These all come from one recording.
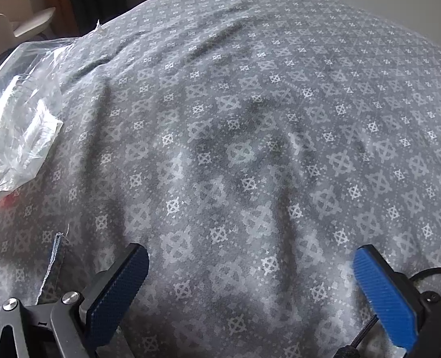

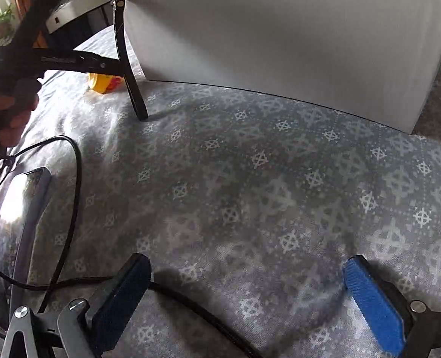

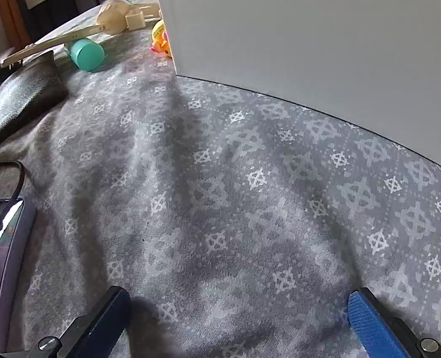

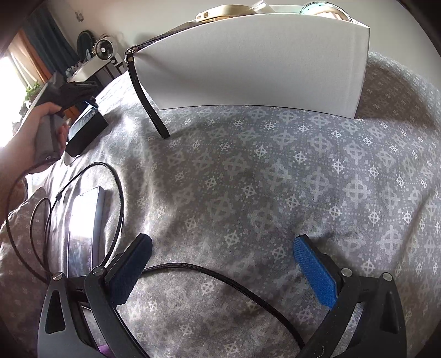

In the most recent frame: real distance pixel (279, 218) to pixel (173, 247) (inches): 4
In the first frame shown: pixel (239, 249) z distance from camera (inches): 6
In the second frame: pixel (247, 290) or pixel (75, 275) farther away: pixel (75, 275)
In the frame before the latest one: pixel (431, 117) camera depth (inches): 4
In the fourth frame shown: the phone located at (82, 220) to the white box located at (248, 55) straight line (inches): 13
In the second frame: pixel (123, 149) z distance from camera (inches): 9
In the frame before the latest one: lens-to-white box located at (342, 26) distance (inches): 4
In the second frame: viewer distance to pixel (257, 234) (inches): 6
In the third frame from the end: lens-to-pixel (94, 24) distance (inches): 58
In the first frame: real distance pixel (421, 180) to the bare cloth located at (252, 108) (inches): 7
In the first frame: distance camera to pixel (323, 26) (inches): 12
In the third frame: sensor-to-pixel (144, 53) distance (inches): 10
